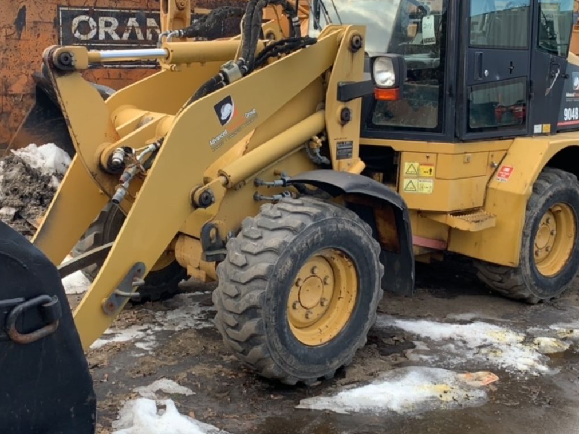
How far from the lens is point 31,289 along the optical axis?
2.65 m

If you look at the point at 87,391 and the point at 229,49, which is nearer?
the point at 87,391

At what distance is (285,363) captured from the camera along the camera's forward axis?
3.71 meters

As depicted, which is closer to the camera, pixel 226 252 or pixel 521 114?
pixel 226 252

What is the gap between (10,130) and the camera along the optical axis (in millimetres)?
8015

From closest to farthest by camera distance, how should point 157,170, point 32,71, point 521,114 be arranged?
point 157,170, point 521,114, point 32,71

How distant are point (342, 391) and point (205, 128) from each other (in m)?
1.46

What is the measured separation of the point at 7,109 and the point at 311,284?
5281 millimetres

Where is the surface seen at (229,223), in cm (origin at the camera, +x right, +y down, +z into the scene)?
(-30, 3, 402)

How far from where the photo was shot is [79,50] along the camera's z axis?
3611mm

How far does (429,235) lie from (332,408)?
1643 mm

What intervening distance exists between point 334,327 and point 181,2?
2.33m

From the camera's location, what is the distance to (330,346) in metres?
3.93

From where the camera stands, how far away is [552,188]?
5188 mm

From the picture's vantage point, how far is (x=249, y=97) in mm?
3972

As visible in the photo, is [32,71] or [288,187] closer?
[288,187]

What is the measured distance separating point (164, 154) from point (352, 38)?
1380 millimetres

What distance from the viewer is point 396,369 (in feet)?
13.9

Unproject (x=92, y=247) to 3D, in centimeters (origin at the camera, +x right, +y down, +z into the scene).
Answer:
(-117, 18, 468)

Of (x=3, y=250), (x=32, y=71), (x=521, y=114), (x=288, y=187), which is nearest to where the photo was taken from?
(x=3, y=250)

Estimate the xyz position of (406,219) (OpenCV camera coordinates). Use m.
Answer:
(0.63, 0.01, 4.23)

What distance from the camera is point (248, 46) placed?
13.4 feet

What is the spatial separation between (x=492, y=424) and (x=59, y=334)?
2.11 m
